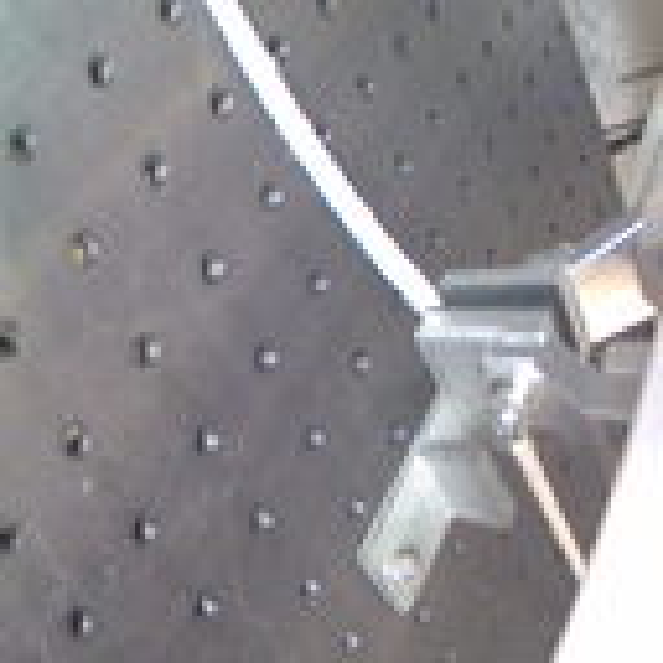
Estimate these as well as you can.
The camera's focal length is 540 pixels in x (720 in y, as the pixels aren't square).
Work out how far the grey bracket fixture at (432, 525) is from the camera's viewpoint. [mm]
191 millimeters

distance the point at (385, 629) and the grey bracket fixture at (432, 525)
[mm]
33 millimeters

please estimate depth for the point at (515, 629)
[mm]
229 millimeters

